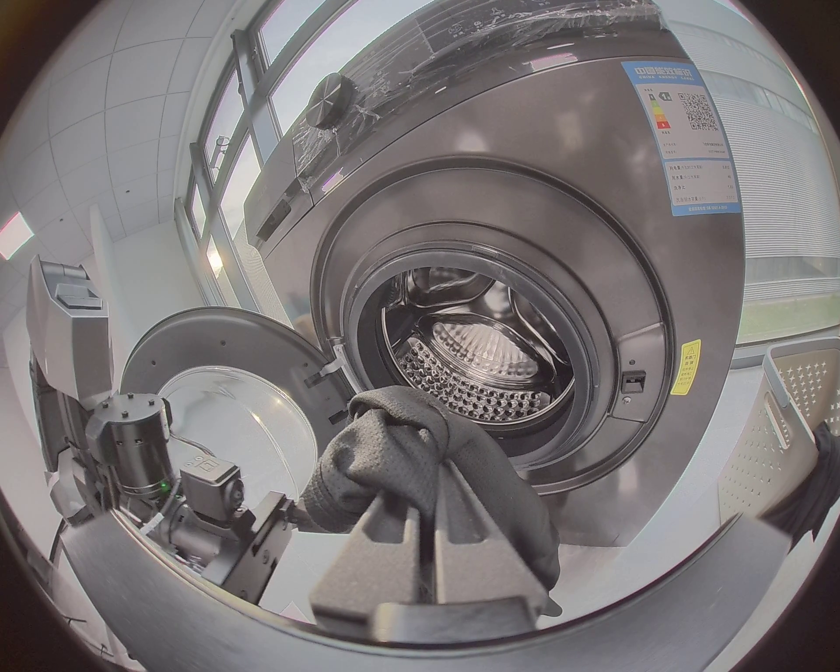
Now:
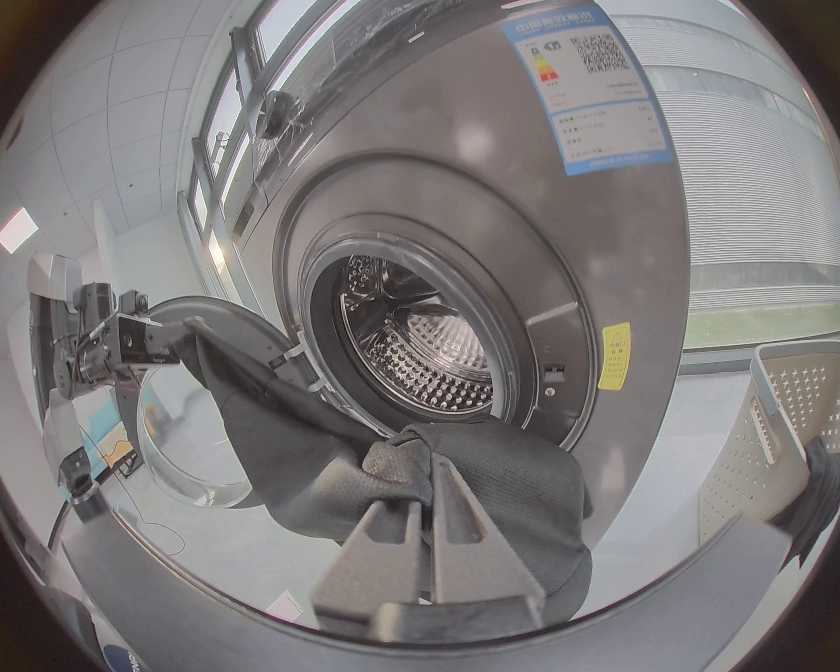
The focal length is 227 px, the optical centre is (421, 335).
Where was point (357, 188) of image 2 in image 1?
[445, 193]
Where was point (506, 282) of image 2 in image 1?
[604, 301]
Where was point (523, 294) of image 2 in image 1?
[618, 312]
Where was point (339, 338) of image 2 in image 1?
[379, 352]
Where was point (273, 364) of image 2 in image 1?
[308, 382]
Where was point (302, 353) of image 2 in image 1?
[339, 369]
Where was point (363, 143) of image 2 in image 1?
[464, 144]
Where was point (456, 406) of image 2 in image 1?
[497, 416]
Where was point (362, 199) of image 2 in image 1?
[449, 205]
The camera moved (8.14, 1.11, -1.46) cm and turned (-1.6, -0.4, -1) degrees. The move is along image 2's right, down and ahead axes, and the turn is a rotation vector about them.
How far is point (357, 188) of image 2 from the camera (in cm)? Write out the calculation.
Match in image 1: (445, 193)
Lens distortion: too large to triangulate
Depth ≈ 18.0 cm
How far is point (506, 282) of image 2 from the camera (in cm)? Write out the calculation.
Match in image 1: (604, 301)
Lens distortion: too large to triangulate
Depth ≈ 16.0 cm
